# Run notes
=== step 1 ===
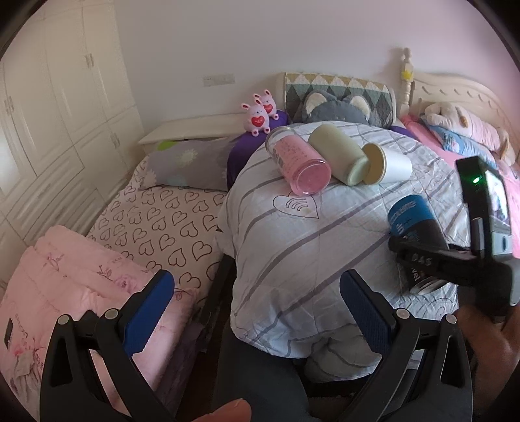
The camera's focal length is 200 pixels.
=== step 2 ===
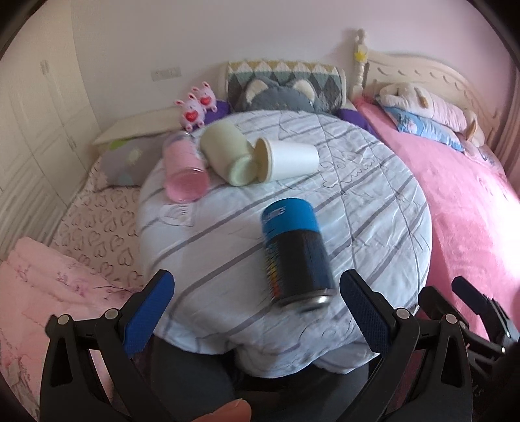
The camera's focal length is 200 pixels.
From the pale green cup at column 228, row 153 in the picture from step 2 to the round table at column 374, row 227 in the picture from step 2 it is twenty-four centimetres.
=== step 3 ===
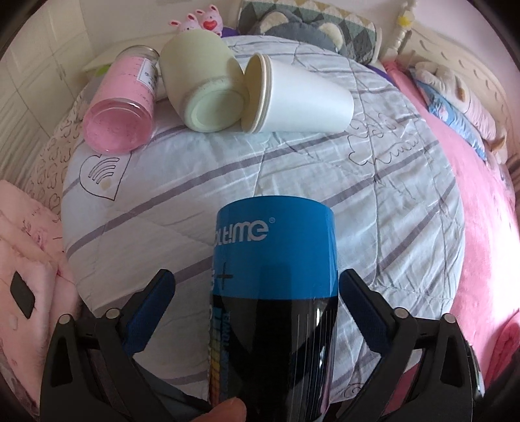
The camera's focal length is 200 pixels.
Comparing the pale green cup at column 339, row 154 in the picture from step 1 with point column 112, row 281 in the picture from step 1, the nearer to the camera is the pale green cup at column 339, row 154 in the picture from step 1.
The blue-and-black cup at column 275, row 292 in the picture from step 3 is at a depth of seven centimetres.
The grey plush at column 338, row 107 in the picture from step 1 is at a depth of eighty-seven centimetres.
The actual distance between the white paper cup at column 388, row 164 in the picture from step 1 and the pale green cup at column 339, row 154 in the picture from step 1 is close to eight centimetres.
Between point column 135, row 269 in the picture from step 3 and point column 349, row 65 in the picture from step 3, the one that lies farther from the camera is point column 349, row 65 in the picture from step 3.
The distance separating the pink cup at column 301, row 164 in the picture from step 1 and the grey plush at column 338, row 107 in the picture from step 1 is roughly eighty-six centimetres.
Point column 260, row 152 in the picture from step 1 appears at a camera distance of forty-two centimetres.
